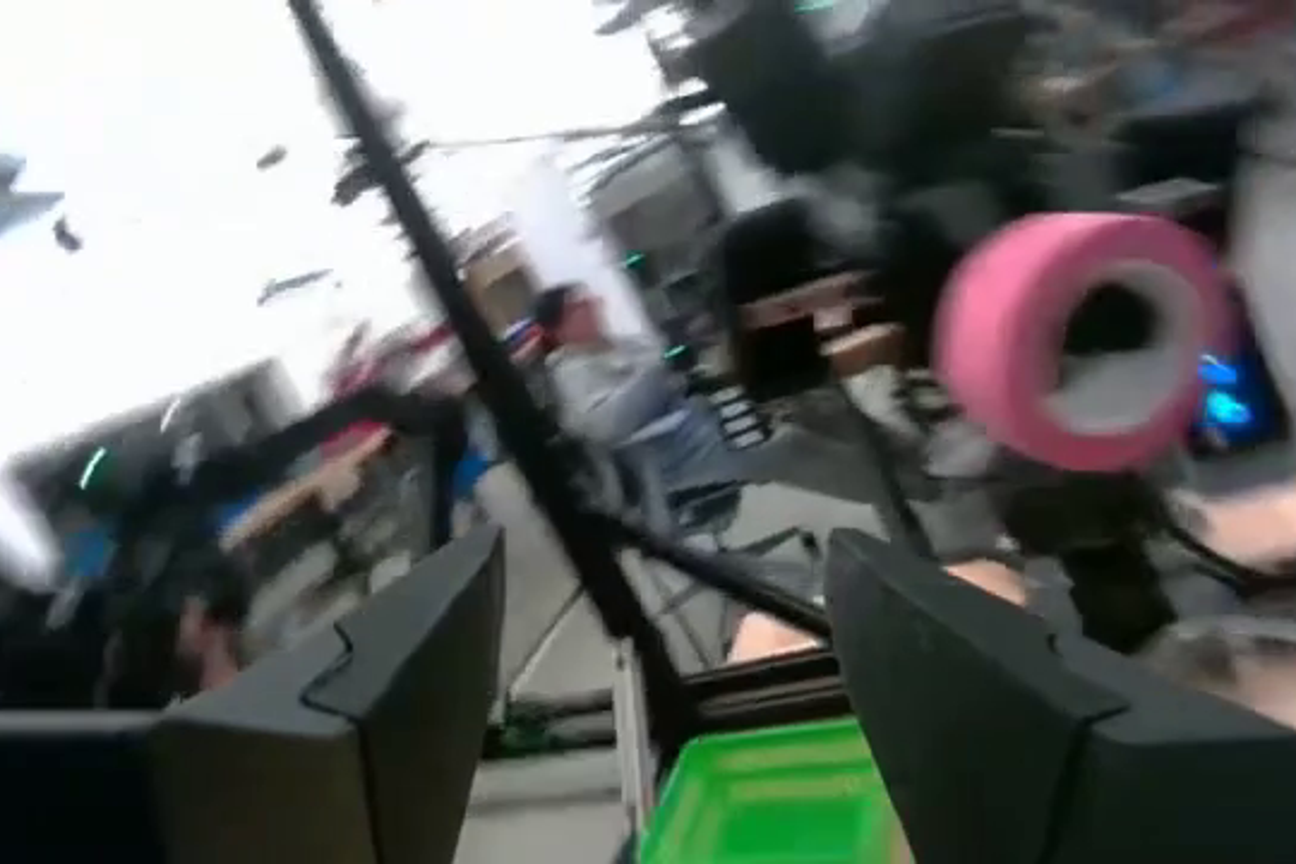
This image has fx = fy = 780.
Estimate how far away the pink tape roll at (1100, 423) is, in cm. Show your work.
Actual size ≈ 6.0 cm
Edges: (1081, 214), (1081, 469)
Size in the image = 469 − 214 = 255 px
Distance = focal length × actual size ÷ size in the image = 780 × 6.0 ÷ 255 = 18.4 cm
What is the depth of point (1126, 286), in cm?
19.2
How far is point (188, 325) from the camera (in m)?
3.113
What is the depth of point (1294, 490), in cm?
58.3
